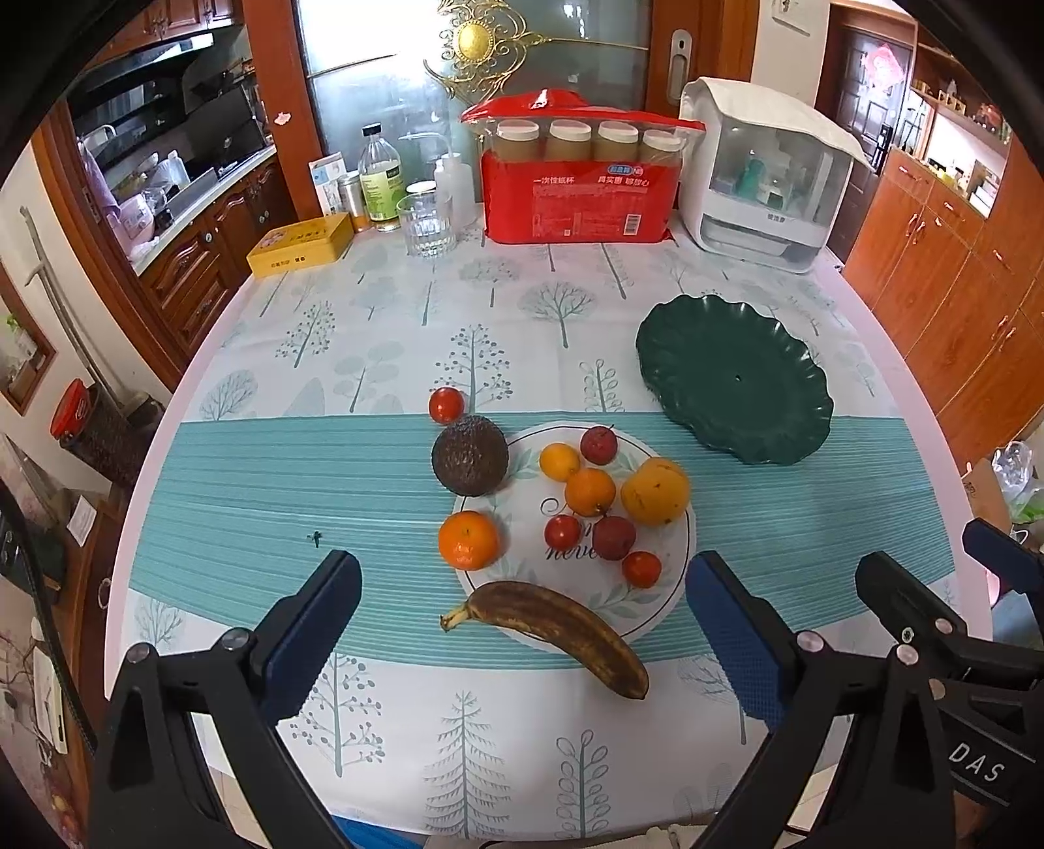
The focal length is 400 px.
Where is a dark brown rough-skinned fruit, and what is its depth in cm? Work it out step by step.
Location: (469, 452)
Edge pixels: (453, 422), (488, 492)
Span in pixels = sqrt((488 - 453)**2 + (492 - 422)**2) = 78 px
Actual span ~ 6.1 cm
Depth = focal length * actual span / span in pixels = 400 * 6.1 / 78 = 31.3 cm
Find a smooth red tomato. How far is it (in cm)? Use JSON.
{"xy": [563, 531], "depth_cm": 29.8}
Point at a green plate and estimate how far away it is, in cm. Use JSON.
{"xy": [726, 373], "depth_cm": 40.0}
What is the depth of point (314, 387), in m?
0.412
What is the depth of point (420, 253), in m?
0.548
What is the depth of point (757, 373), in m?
0.399
